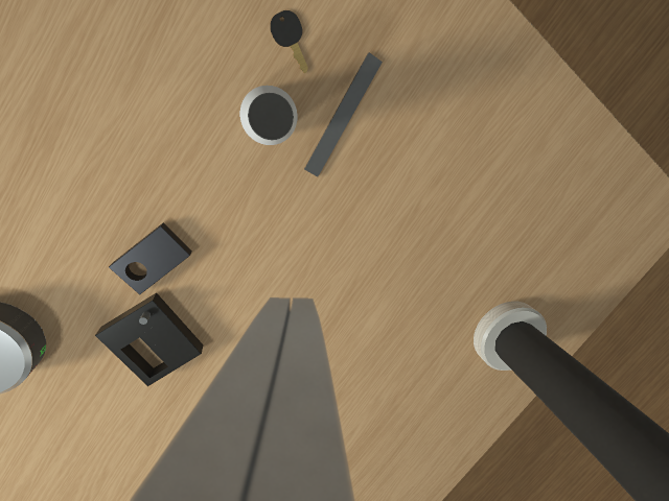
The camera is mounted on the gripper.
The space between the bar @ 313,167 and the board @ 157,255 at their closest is 13.7 cm.
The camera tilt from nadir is 23 deg.
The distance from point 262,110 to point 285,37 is 11.9 cm.
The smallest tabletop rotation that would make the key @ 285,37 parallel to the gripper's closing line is 64 deg.
